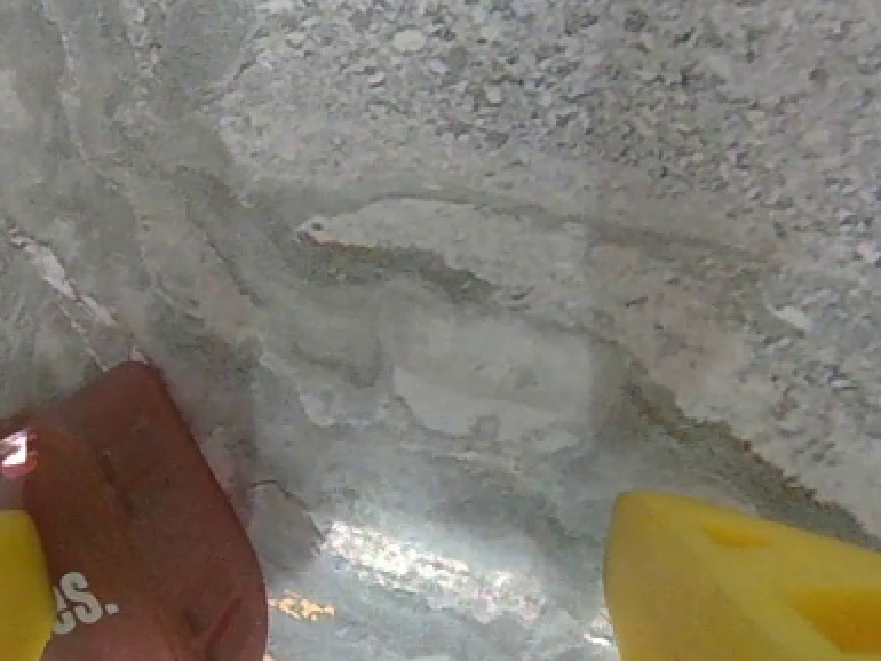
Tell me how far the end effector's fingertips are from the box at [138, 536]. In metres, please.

0.019 m

